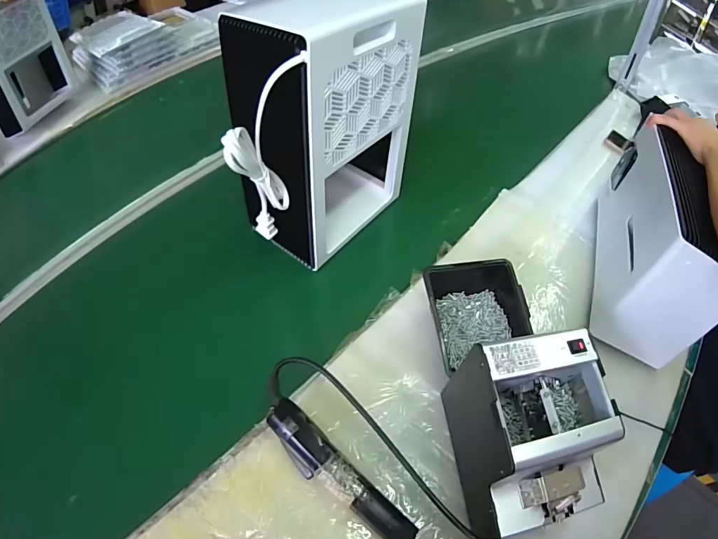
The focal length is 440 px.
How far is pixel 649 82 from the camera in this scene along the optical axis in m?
0.996

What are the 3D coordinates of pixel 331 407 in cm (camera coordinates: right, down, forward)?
(-3.1, 15.5, 47.3)

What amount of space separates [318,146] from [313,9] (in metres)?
0.154

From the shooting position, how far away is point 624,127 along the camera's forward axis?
0.952 meters

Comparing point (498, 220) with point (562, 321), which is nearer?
point (562, 321)

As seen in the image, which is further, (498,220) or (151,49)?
(151,49)

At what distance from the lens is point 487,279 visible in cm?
57.1

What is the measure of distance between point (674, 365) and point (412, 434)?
1.411 ft

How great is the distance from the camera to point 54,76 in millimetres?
846

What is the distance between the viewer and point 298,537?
1.248 ft

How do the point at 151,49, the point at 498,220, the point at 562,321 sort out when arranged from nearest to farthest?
1. the point at 562,321
2. the point at 498,220
3. the point at 151,49

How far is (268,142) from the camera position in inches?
16.67

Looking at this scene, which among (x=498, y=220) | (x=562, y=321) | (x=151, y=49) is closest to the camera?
(x=562, y=321)

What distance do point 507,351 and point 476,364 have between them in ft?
0.102

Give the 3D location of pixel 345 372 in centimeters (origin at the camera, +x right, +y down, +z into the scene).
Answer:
(-1.7, 12.1, 50.3)

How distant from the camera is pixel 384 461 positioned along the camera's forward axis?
1.443ft

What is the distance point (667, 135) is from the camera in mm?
519

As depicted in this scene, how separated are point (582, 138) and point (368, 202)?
59.1cm

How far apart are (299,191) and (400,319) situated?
20.3 centimetres

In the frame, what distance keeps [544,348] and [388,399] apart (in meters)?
0.197

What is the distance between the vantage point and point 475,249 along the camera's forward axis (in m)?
0.625

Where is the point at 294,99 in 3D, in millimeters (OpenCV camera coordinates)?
(-62, -161, 389)

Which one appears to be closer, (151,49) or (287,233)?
(287,233)
